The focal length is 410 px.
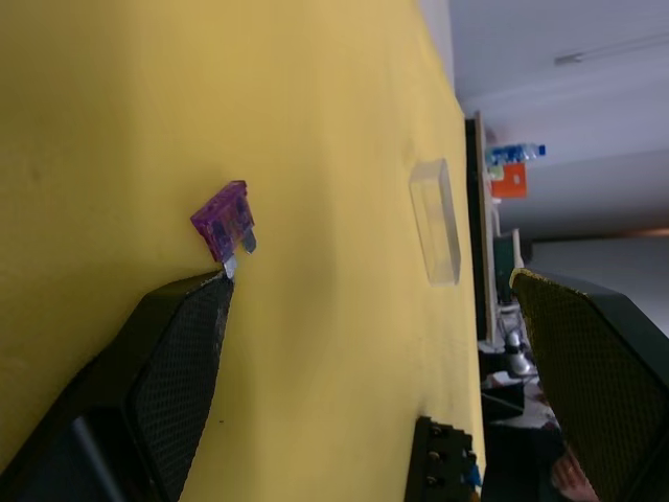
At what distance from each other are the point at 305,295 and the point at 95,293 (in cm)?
7.1

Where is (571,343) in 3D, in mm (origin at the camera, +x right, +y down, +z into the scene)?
(44, 18, 76)

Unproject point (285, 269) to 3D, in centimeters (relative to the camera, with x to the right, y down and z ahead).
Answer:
(-1.4, 0.7, 12.4)

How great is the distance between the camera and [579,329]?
0.240 feet

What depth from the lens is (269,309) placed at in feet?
0.372

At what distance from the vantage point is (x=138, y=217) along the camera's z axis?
3.15 inches

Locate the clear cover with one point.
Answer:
(437,221)

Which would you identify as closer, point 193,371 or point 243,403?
point 193,371

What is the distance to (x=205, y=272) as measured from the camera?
0.299 ft

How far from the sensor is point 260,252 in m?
0.113

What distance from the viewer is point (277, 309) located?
0.385 feet

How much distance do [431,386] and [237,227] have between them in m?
0.250

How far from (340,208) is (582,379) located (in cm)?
10.8

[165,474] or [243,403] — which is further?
[243,403]

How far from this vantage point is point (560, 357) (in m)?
0.080

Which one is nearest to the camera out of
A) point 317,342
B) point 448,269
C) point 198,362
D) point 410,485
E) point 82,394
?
point 82,394

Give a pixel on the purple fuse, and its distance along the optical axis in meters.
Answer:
(225,221), 0.096 meters

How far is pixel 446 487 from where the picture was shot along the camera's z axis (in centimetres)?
21.6
